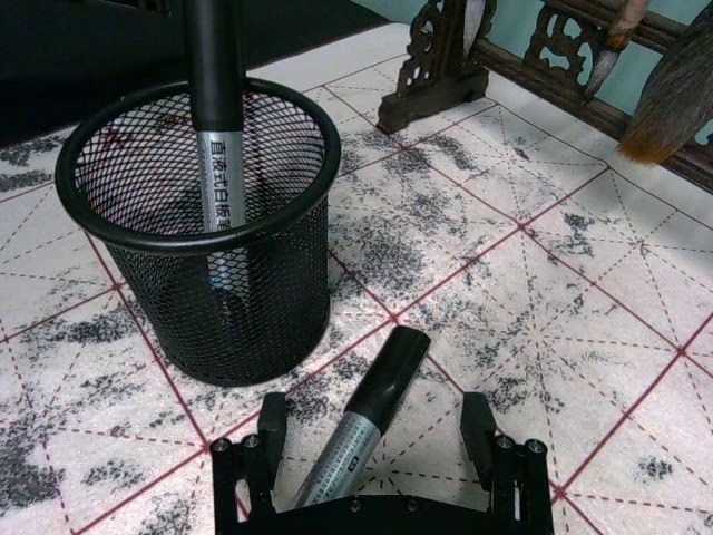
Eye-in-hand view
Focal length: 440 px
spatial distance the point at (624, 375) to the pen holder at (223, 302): 18 cm
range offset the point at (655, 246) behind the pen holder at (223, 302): 11 cm
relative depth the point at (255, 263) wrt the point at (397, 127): -17 cm
